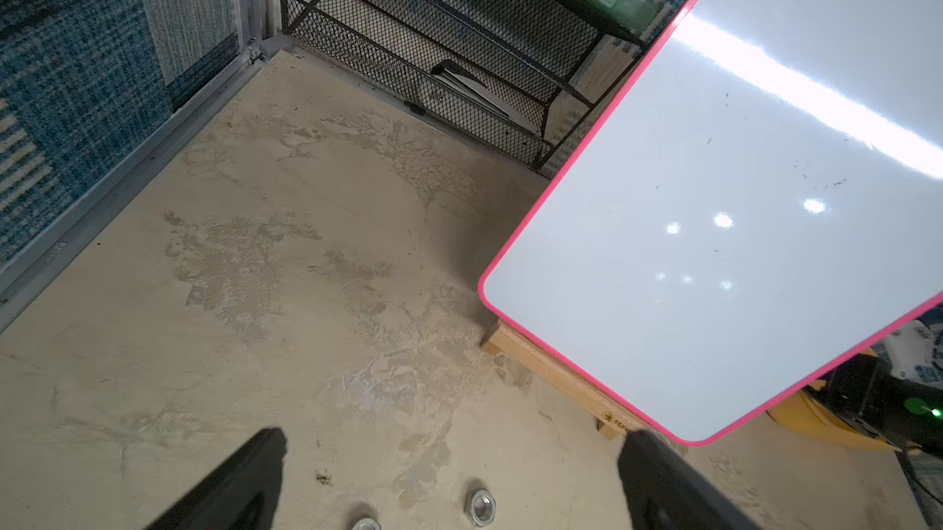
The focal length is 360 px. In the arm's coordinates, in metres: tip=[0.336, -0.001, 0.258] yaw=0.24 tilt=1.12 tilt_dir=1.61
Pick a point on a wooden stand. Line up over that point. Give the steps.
Wooden stand: pixel (614, 418)
Where the gripper would land: (338, 487)
Offset right in the picture ≈ 0.236 m
Offset up in the picture ≈ 0.053 m
Picture right, in the arm's axes = (cos(yaw), sin(yaw)) = (cos(0.24), sin(0.24)) = (0.971, 0.238)
Picture up, in the arm's axes = (-sin(yaw), cos(yaw)) = (-0.238, 0.971)
Move = offset right * picture right + offset up * picture up = 0.236 * (0.971, 0.238) + 0.053 * (-0.238, 0.971) = (0.217, 0.108) m
Target = tip + move = (0.336, -0.001) + (0.217, 0.108) = (0.553, 0.107) m
Distance to move = sqrt(0.217^2 + 0.108^2) = 0.242 m
Lined up to begin with (within 0.02 m)? 0.242 >= 0.02, so no
